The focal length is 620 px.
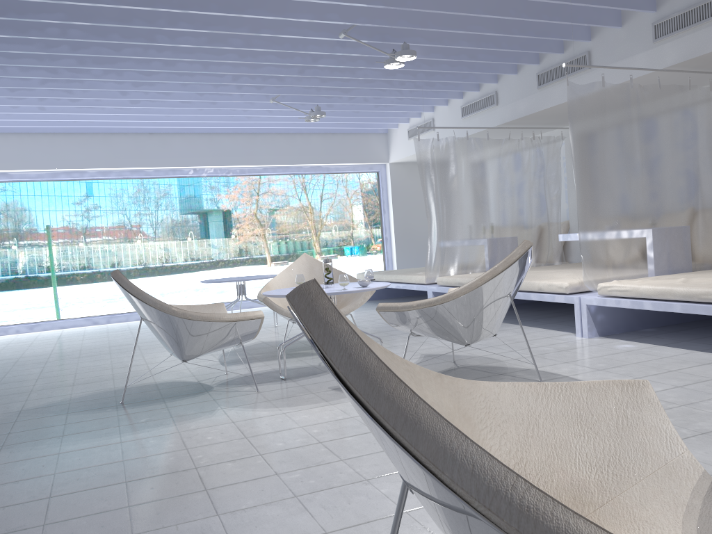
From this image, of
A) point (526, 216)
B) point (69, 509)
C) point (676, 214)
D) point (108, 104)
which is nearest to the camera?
point (69, 509)

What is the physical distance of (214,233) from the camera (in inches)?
401

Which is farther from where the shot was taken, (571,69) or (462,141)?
(462,141)

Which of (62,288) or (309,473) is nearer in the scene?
(309,473)

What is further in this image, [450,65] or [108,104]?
[108,104]

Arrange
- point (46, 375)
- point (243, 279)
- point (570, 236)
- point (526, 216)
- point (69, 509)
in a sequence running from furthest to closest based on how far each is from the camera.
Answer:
point (526, 216), point (243, 279), point (570, 236), point (46, 375), point (69, 509)

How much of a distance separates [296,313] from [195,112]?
6.96 m

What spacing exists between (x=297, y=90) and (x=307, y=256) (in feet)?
7.53

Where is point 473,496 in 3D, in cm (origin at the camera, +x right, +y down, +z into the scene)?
(11, 21, 57)

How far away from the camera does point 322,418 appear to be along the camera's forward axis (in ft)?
9.44

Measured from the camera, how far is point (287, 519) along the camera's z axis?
184 centimetres

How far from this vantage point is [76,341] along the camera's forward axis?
6.50 metres

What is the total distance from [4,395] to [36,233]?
5.95m

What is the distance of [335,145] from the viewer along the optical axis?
9094mm

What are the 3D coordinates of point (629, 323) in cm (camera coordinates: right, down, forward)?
(204, 42, 459)

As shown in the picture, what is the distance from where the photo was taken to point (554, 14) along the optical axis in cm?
492

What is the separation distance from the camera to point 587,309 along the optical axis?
4.44 metres

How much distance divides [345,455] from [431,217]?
4479 millimetres

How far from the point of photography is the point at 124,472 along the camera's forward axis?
2347mm

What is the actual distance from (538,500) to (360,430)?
7.09 ft

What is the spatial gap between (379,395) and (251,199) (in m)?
9.98

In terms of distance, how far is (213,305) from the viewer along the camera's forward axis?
4.15m

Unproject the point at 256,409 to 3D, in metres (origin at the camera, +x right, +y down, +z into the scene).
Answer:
(-0.51, 0.73, 3.13)
